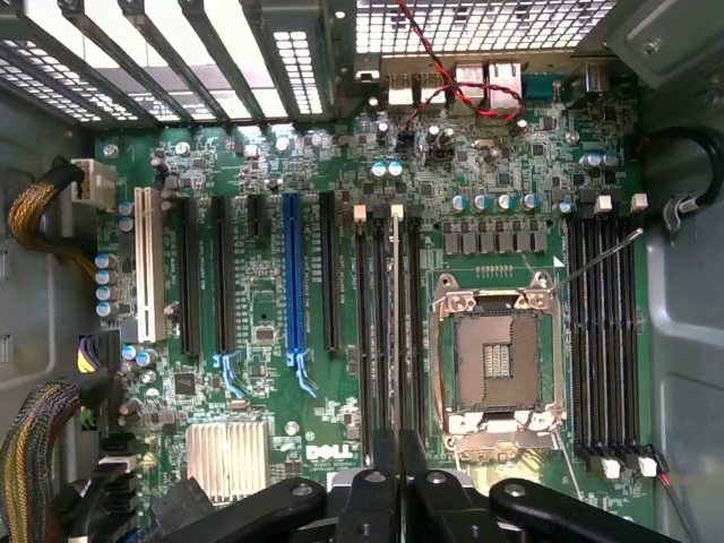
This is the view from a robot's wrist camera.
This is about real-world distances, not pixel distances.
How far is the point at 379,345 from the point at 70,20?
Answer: 0.200 m
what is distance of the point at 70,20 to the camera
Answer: 0.156 m
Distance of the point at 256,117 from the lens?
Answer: 0.251 m
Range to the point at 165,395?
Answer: 0.259 m
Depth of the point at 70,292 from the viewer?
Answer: 0.243 m
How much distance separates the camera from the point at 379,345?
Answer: 0.257 m
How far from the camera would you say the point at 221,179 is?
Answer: 0.261 m
